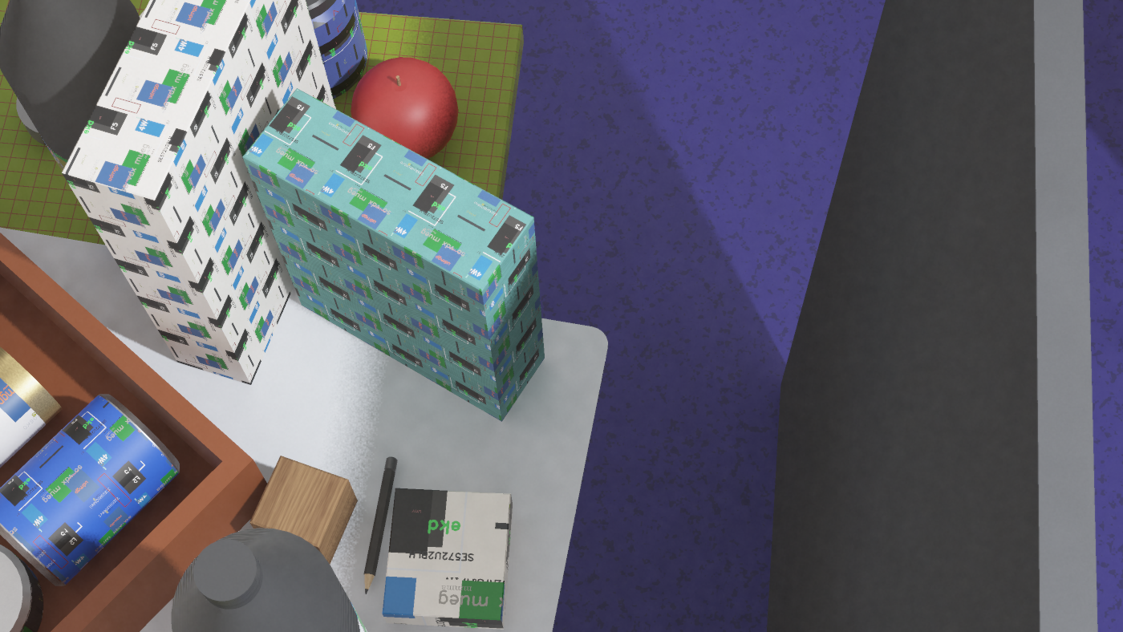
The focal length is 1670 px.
How far is point (202,395) from me, looking through this camera? Answer in cm. Answer: 116.1 cm
Estimate the true distance between the box @ (402,252) and the block @ (306,504). Answer in cm. Answer: 20.4 cm
What's the depth of point (476,505) in this frame? Answer in cm. Answer: 109.6 cm
Checking: how far is the block @ (306,504) from my camera right now? Answer in cm. Answer: 107.6 cm
How far is the box @ (402,252) from where the picture was taken? Answer in cm. Answer: 97.1 cm
Find the distance between point (387,610) and the camera. Answer in cm. Answer: 106.9 cm
